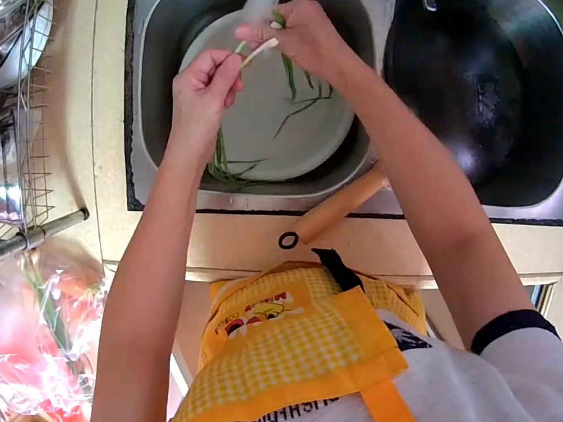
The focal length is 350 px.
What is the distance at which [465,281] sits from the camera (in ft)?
0.900

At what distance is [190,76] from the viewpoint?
313mm

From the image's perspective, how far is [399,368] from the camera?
0.183 metres

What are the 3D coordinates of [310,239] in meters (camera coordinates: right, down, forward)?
(0.039, 0.038, 0.463)

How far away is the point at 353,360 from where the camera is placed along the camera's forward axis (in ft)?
0.653

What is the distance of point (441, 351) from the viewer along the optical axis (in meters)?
0.199

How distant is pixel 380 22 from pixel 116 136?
16.41 inches

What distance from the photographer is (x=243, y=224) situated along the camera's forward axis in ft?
1.569

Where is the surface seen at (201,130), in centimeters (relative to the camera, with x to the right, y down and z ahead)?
(-7.6, -7.7, 31.9)

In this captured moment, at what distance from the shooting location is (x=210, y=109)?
317 millimetres

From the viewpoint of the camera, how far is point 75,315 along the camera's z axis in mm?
460

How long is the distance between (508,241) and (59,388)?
0.768 m

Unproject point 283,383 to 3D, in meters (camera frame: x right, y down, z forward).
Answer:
(0.003, 0.107, 0.195)

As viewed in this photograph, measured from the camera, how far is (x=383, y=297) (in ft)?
1.260

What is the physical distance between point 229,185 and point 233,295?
14.9 cm
